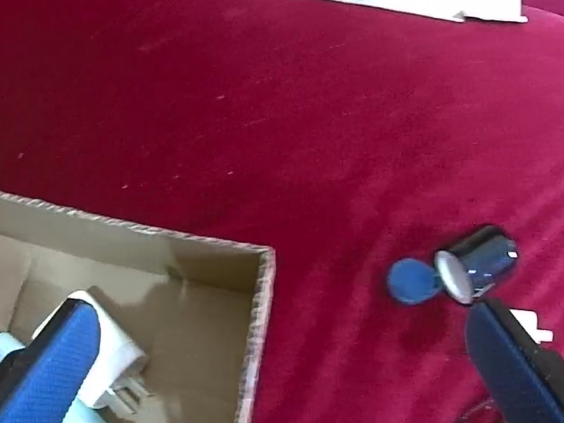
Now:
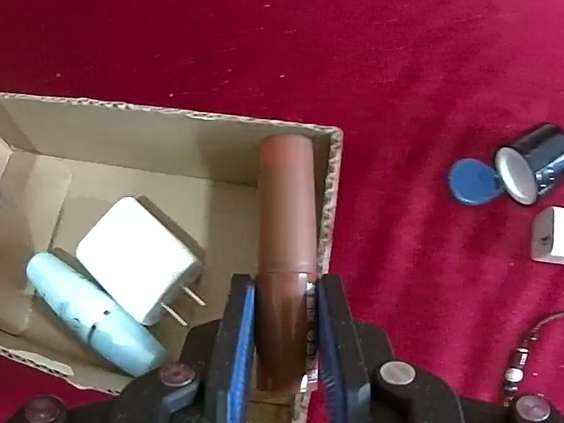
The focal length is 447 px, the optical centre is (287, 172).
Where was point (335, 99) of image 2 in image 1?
[285, 197]
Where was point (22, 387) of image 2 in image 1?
out of view
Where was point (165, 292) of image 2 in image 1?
[113, 381]
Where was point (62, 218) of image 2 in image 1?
[22, 298]
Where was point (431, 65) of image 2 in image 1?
[378, 162]
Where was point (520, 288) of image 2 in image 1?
[455, 382]
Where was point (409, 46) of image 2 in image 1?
[357, 143]
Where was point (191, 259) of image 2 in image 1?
[137, 352]
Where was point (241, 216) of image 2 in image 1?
[186, 311]
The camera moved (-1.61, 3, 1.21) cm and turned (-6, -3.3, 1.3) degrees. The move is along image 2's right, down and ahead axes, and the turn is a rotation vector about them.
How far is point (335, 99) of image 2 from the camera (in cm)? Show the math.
Match in image 1: (285, 197)
Lens distortion: small
Without the rotation = (285, 197) rotated by (6, 3.3, -1.3) degrees = (311, 150)
Parallax in y = 150 − 99 = 51 px
Pixels from centre = 150 − 172 = -22 px
Depth = (focal length × move down − pixels from centre × move ahead) ÷ parallax = (447 × 3 − (-22) × 1.21) ÷ 51 = (1341 − (-26.62)) ÷ 51 = 1367.62 ÷ 51 = 26.8 cm
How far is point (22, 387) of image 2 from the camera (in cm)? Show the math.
Match in image 1: out of view, so can't triangulate
Depth by eye ≈ 19.7 cm
